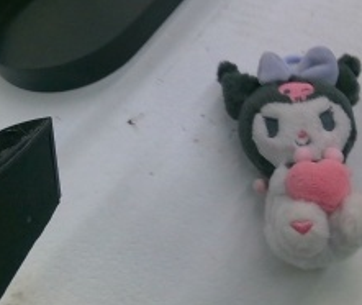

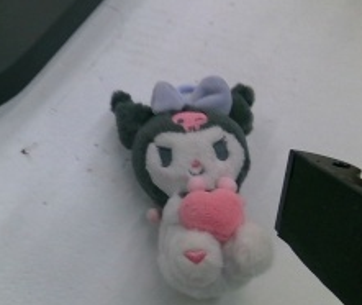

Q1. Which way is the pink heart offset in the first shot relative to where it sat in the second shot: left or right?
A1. Right.

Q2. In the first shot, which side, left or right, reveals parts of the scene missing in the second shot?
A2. Left.

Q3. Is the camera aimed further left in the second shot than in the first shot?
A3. No.

